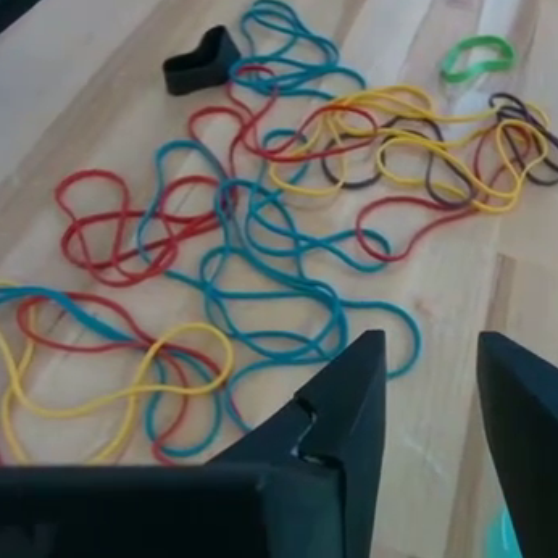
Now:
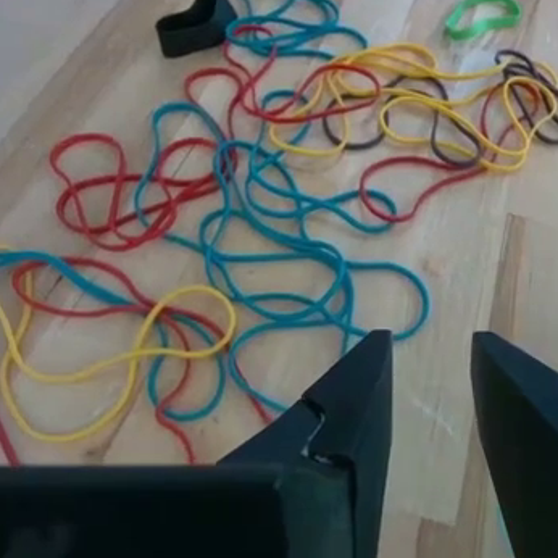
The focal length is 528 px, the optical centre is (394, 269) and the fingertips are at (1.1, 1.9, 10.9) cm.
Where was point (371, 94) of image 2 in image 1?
[369, 134]
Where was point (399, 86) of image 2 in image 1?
[395, 126]
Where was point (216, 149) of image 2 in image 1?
[218, 186]
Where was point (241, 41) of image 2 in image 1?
[243, 80]
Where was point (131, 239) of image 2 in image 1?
[133, 275]
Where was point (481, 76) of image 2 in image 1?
[475, 119]
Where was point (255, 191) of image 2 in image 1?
[254, 228]
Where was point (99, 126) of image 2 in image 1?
[104, 162]
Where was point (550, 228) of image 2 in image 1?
[539, 268]
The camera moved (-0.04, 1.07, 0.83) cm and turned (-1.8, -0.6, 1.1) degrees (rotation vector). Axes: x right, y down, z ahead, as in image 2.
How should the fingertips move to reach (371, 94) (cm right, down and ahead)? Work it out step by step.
Match in image 1: (369, 134)
Lens distortion: small
Without the rotation = (369, 134) rotated by (1.8, 0.6, -1.1) degrees = (372, 117)
Parallax in y = 117 - 94 = 23 px
Pixels from centre = 117 - 269 = -152 px
Depth = (focal length * move down - pixels from centre * move ahead) / parallax = (528 * 1.07 - (-152) * 0.83) / 23 = (564.96 - (-126.16)) / 23 = 691.12 / 23 = 30.0 cm
Right of the camera = (x - centre x) * depth / focal length = (371 - 394) * 30.0 / 528 = -1.3 cm
Down from the camera = (y - centre y) * depth / focal length = (94 - 269) * 30.0 / 528 = -9.9 cm
Offset = (right, down, depth) - fingertips = (-1.3, -9.9, 30.0) - (1.1, 1.9, 10.9) = (-2.4, -11.8, 19.1) cm
Between the fingers? no
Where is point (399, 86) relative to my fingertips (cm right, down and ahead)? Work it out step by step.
Match in image 1: (395, 126)
Lens distortion: small
Without the rotation = (395, 126) rotated by (1.8, 0.6, -1.1) degrees = (398, 108)
Parallax in y = 108 - 86 = 22 px
Pixels from centre = 108 - 269 = -161 px
Depth = (focal length * move down - pixels from centre * move ahead) / parallax = (528 * 1.07 - (-161) * 0.83) / 22 = (564.96 - (-133.63)) / 22 = 698.59 / 22 = 31.8 cm
Right of the camera = (x - centre x) * depth / focal length = (399 - 394) * 31.8 / 528 = 0.3 cm
Down from the camera = (y - centre y) * depth / focal length = (86 - 269) * 31.8 / 528 = -11.0 cm
Offset = (right, down, depth) - fingertips = (0.3, -11.0, 31.8) - (1.1, 1.9, 10.9) = (-0.8, -12.9, 20.9) cm
Between the fingers? no
